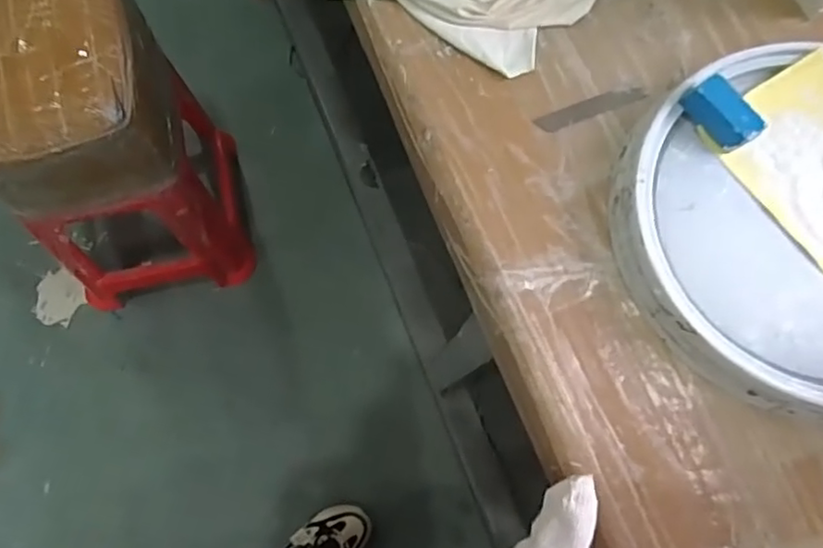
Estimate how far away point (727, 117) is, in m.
0.474
